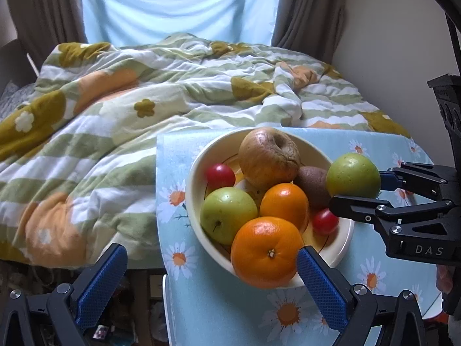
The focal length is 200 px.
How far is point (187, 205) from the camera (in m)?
0.20
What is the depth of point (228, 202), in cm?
17.5
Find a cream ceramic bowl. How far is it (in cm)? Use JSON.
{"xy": [224, 148], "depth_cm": 25.1}
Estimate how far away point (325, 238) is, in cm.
20.8
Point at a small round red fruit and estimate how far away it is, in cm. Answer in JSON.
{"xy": [218, 174], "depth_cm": 22.2}
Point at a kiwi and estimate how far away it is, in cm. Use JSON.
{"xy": [311, 179], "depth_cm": 21.5}
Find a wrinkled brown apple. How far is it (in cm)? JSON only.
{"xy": [269, 159], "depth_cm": 19.2}
